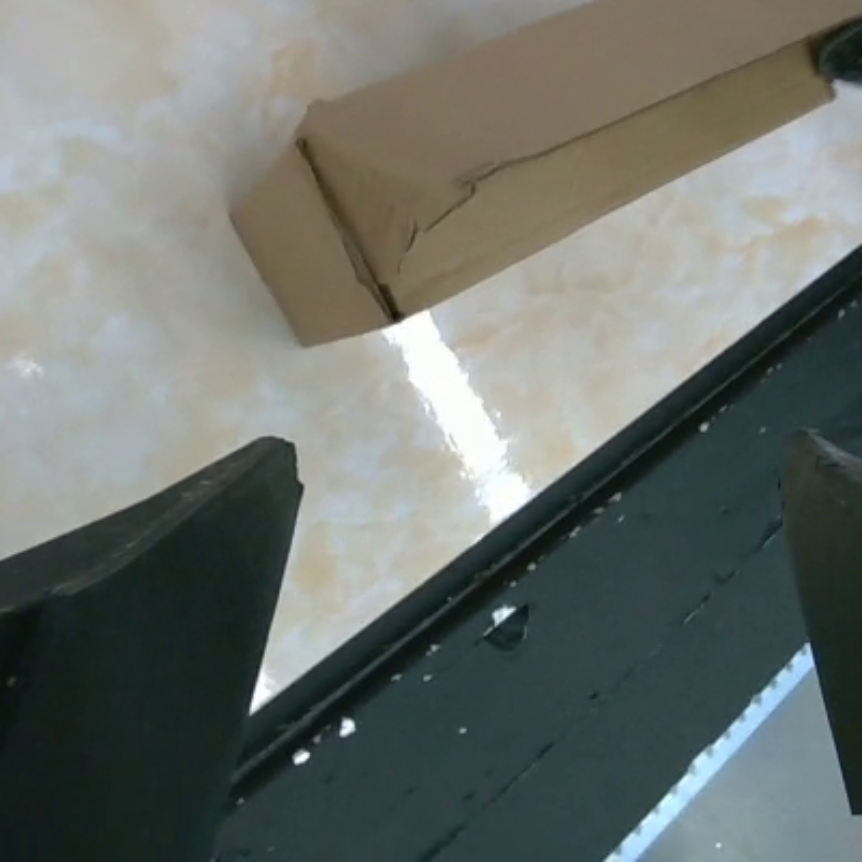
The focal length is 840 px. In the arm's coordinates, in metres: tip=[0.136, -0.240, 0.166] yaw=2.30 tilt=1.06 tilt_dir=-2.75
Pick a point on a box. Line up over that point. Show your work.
Box: pixel (420, 183)
Where the gripper would land: (311, 443)
Offset right in the image ≈ -0.008 m, ignoring height (the point only appears right of the landing spot because of the viewpoint)
Offset up in the image ≈ 0.057 m
Image right, in the arm's axes = (cos(yaw), sin(yaw)) = (cos(2.30), sin(2.30)) = (-0.666, 0.746)
Image up, in the arm's axes = (-sin(yaw), cos(yaw)) = (-0.746, -0.666)
Move = offset right * image right + offset up * image up = -0.008 * (-0.666, 0.746) + 0.057 * (-0.746, -0.666) = (-0.037, -0.044) m
New position = tip + move = (0.136, -0.240) + (-0.037, -0.044) = (0.099, -0.284) m
Distance to move = sqrt((-0.037)^2 + (-0.044)^2) = 0.057 m
Lined up to begin with (within 0.02 m)? 0.057 >= 0.02, so no
